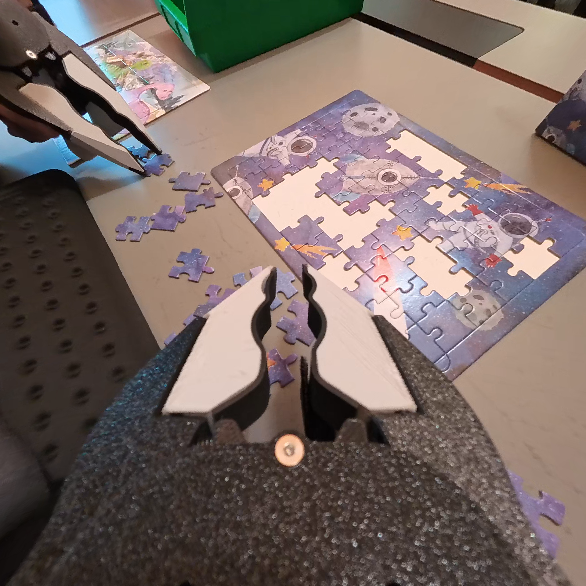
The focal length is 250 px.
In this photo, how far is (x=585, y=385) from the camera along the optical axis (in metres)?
0.155

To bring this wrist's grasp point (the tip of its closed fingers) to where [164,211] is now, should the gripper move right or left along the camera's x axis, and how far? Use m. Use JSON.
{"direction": "left", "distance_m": 0.134}

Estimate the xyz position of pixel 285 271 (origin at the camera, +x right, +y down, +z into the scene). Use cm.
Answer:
(-0.6, -1.9, 21.5)

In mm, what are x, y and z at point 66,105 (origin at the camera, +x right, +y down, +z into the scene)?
(-213, -177, 232)

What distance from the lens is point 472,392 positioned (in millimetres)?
160

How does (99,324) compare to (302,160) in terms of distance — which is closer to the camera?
(99,324)

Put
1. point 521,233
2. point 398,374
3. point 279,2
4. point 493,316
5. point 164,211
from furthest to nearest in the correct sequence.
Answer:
point 279,2 → point 164,211 → point 521,233 → point 493,316 → point 398,374

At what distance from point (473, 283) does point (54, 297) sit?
13.11 inches

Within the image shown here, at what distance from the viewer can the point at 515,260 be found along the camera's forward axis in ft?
0.640

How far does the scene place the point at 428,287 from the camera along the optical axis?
0.193 metres

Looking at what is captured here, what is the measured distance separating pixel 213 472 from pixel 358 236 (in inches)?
8.16

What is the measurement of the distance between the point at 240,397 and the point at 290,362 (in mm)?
117

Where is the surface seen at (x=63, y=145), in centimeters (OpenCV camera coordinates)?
(-30.7, -19.7, 32.8)

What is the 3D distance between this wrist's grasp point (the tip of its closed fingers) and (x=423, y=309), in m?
0.109

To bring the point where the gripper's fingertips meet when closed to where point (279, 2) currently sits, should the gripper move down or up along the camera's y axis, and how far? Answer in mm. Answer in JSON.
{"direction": "up", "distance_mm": 381}

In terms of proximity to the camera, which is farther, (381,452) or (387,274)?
(387,274)

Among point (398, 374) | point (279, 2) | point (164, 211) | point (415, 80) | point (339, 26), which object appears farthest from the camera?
point (339, 26)

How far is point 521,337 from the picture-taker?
6.72 inches

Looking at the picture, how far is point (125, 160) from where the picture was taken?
0.265 meters

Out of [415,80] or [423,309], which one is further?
[415,80]

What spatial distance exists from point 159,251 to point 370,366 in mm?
233

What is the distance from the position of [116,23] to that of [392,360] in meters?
0.782

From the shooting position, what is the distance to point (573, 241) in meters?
0.196

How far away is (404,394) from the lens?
0.067 meters

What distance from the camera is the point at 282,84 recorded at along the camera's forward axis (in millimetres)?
335

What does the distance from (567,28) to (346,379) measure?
21.85 inches

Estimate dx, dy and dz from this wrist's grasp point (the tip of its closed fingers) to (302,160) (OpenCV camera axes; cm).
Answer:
(1.1, -13.0, 11.7)
